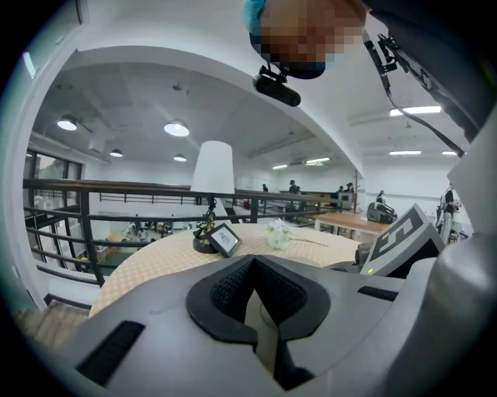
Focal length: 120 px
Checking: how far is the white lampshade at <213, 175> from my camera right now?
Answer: Close to 34.3 centimetres.
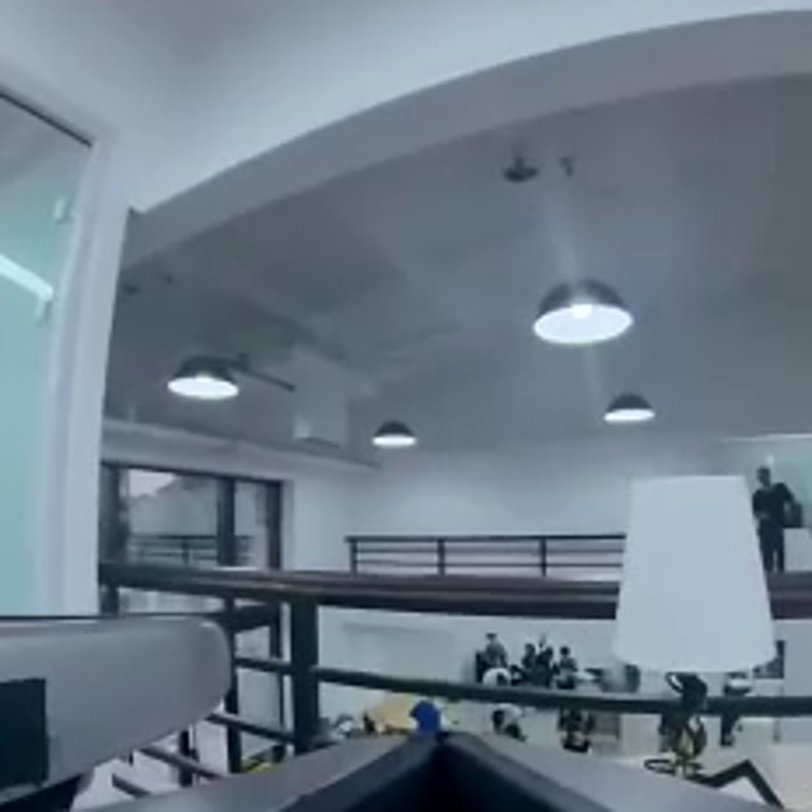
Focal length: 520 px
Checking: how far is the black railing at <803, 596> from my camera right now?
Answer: Close to 76.4 centimetres.
